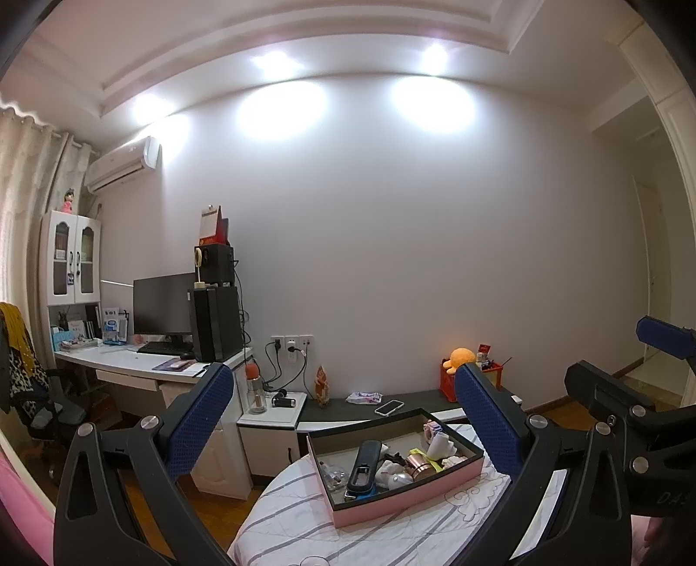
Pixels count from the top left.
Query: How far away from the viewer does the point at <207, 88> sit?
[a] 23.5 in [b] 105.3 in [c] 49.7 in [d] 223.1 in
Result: [c] 49.7 in
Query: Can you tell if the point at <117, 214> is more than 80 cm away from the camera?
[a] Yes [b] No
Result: [a] Yes
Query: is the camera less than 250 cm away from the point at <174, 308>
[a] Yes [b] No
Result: [a] Yes
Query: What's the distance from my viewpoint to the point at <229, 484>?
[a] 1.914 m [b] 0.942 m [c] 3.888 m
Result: [b] 0.942 m
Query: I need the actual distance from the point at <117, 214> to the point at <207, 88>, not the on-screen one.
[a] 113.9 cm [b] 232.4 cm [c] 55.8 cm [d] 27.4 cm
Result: [a] 113.9 cm
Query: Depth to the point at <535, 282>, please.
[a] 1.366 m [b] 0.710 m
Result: [a] 1.366 m
